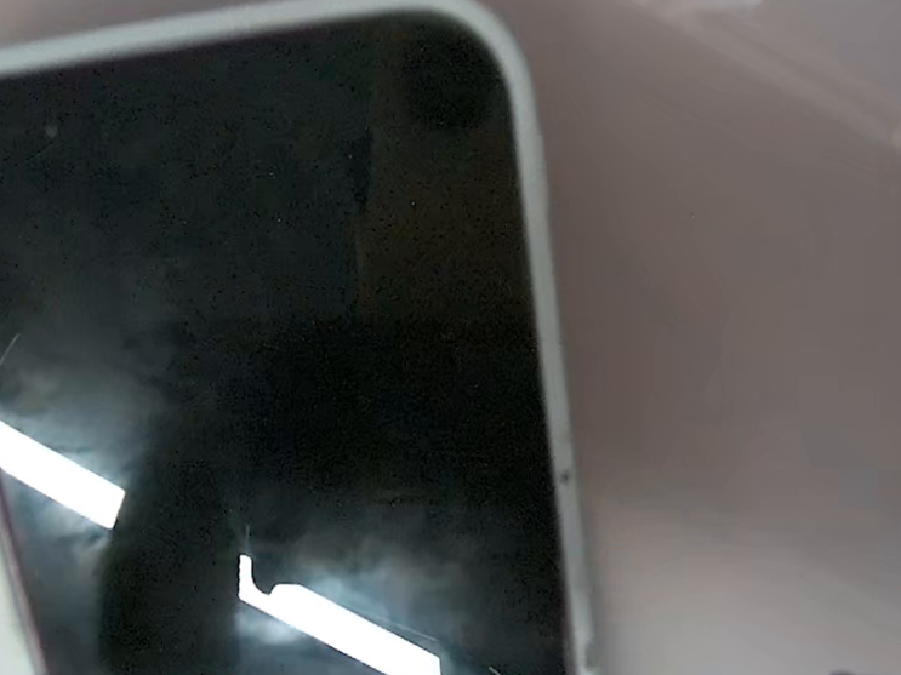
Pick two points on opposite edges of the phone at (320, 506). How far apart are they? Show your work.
Physical size: about 8.1 cm
Edge pixels: (3, 542), (573, 479)
Size in pixels = sqrt((573 - 3)^2 + (542 - 479)^2) = 573 px
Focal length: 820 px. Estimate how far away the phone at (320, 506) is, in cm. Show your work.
Distance = focal length * physical size / size in pixels = 820 * 8.1 / 573 = 11.6 cm
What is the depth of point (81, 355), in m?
0.110
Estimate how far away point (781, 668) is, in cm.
12.4
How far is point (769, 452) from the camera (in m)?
0.117
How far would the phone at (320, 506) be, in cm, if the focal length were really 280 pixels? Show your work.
Distance = focal length * physical size / size in pixels = 280 * 8.1 / 573 = 4.0 cm
